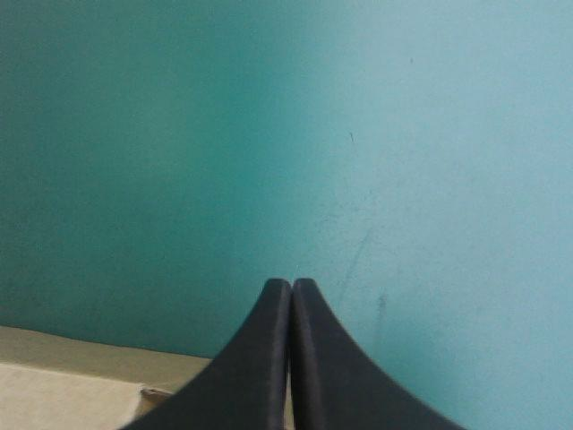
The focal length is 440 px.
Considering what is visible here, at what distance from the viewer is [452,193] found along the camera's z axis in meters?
0.357

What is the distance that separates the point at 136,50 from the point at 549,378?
0.477 m

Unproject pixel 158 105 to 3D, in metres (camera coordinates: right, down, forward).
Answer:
(-0.130, -0.091, 0.455)

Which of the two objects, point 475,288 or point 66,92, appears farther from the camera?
point 66,92

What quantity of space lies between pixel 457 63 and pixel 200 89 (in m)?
0.244

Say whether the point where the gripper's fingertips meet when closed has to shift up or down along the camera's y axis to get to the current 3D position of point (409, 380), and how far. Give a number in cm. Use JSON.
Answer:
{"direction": "down", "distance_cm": 10.2}

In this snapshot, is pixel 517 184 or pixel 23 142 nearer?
pixel 517 184

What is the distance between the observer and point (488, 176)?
354mm

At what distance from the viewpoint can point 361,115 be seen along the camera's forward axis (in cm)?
39.8

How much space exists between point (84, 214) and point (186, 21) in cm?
22.8

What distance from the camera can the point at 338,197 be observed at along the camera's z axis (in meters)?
0.379

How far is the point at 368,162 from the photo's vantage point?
383 millimetres

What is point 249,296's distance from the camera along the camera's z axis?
1.216 ft

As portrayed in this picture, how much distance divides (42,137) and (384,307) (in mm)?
392

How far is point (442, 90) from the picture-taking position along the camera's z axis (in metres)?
0.387

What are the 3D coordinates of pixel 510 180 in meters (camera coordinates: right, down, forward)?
(0.176, -0.011, 0.349)

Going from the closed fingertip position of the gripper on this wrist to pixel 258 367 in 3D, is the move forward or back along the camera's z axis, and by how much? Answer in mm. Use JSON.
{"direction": "back", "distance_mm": 46}

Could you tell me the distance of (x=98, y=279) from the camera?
40.9cm

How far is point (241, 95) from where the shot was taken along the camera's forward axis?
0.435 meters

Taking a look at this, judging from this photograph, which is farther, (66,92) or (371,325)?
(66,92)

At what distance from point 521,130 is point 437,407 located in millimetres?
222

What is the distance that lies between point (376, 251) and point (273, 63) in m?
0.211

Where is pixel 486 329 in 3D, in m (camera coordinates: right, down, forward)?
(0.144, 0.097, 0.320)

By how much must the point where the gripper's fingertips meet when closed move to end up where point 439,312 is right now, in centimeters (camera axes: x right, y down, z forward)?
(11.3, 5.6, 20.9)

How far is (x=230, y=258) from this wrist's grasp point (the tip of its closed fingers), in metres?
0.269
